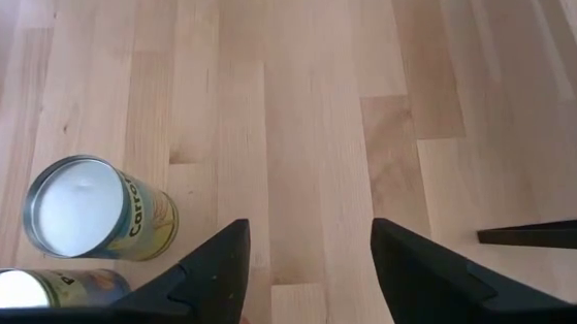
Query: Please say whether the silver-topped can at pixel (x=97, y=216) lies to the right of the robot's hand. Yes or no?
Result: No.
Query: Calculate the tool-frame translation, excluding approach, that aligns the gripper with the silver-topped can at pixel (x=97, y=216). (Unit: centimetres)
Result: 13.1 centimetres left / 4.3 centimetres down.
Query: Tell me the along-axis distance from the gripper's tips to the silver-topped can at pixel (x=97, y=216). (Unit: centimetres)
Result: About 9.6 centimetres.
